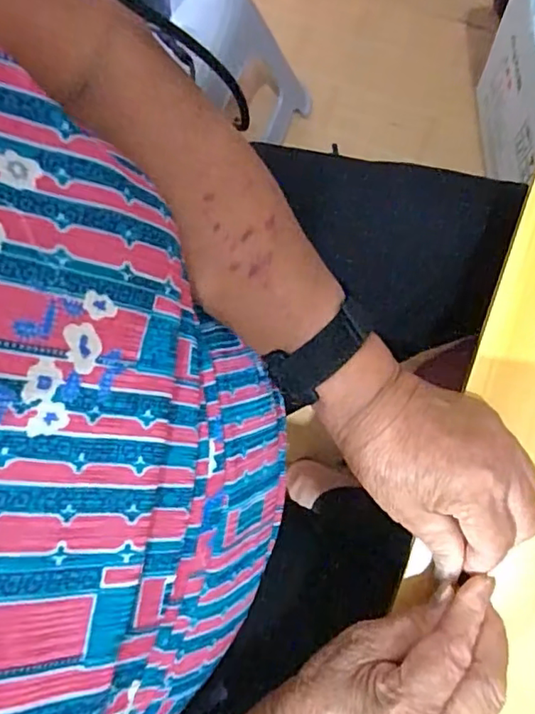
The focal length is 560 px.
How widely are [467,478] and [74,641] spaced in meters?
0.175

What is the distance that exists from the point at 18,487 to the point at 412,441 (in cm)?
17.8

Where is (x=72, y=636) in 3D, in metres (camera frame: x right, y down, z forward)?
(-0.058, 0.086, 0.197)

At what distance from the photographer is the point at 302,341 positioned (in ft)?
0.953

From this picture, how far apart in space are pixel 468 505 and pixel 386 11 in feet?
2.965

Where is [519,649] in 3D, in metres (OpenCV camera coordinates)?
(0.148, 0.168, 0.318)

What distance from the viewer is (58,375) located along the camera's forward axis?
0.618 feet

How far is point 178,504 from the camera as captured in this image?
24.3 cm

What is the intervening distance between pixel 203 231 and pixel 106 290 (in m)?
0.083

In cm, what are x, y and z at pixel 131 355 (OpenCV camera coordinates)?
(-4.5, -0.2, 21.0)

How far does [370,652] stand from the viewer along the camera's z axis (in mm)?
294

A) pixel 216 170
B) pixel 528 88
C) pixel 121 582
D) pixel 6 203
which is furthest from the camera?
pixel 528 88

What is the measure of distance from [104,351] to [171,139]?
0.110 metres

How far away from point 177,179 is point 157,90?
0.133 feet

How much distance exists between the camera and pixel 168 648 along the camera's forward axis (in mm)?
264

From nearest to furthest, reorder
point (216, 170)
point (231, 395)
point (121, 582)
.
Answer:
point (121, 582), point (216, 170), point (231, 395)

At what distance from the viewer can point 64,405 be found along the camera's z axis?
0.193 m

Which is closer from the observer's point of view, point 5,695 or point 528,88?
point 5,695

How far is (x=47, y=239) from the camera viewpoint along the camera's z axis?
7.16 inches

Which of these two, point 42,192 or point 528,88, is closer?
point 42,192

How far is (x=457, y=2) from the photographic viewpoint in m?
0.842

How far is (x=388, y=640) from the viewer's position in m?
0.296

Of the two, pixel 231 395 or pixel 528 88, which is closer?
pixel 231 395
